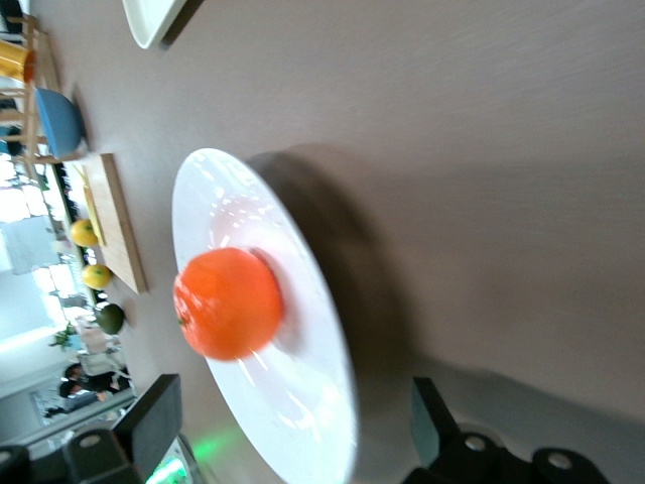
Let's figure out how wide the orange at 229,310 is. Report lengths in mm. 63 mm
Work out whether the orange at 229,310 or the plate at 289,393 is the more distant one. the plate
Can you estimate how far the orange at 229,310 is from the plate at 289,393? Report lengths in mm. 83 mm
